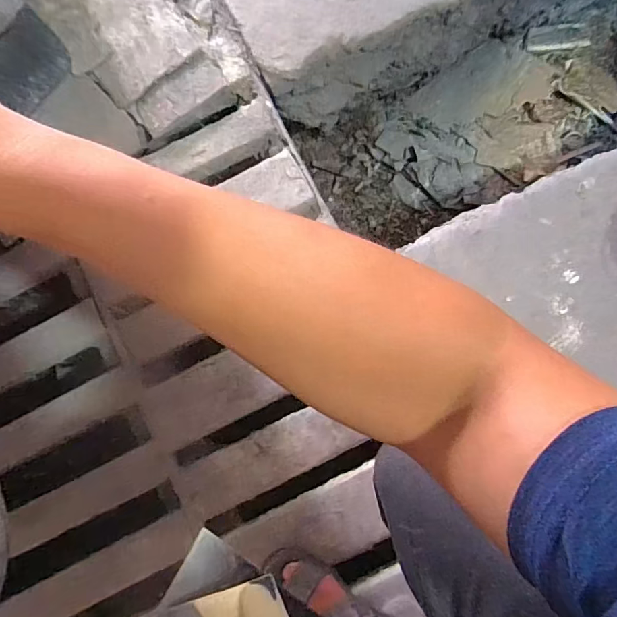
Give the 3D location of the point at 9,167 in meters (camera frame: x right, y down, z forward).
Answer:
(-0.105, -0.050, 0.182)

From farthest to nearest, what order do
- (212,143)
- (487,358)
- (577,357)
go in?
(212,143)
(577,357)
(487,358)

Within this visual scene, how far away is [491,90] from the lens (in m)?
0.971

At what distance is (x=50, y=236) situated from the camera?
0.194 meters

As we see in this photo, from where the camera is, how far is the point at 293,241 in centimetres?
19.4

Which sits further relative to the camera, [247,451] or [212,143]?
[212,143]

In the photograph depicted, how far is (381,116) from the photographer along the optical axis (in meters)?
1.019

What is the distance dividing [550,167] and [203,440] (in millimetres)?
869

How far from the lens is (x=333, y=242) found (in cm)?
19.7

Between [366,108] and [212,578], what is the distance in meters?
0.976

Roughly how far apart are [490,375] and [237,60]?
0.852 m

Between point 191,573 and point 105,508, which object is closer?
point 191,573

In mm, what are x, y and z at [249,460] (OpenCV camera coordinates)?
(-89, 246, 753)

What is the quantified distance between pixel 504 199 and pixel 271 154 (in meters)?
0.421

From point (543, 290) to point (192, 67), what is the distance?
732 millimetres

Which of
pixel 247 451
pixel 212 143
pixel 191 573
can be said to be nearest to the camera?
pixel 191 573

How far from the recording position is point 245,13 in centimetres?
86.5

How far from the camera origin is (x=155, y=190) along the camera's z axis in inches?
7.45

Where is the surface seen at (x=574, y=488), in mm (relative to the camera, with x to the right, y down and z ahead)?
(95, 64, 148)

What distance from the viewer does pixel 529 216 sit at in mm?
693

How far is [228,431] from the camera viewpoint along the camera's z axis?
2.524ft

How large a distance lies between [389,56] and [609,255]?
0.547 m

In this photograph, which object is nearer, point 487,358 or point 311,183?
point 487,358
